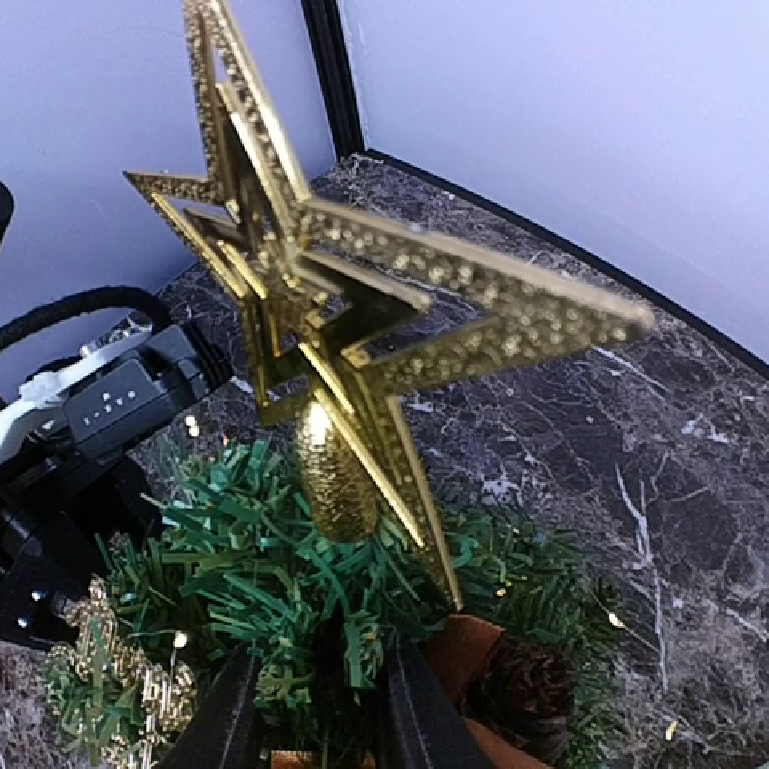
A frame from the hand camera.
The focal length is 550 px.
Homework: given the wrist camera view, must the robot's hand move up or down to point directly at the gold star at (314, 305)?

up

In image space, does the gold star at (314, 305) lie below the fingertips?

no

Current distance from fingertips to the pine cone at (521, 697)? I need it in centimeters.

3.8 centimetres

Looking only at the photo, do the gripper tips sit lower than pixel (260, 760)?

no

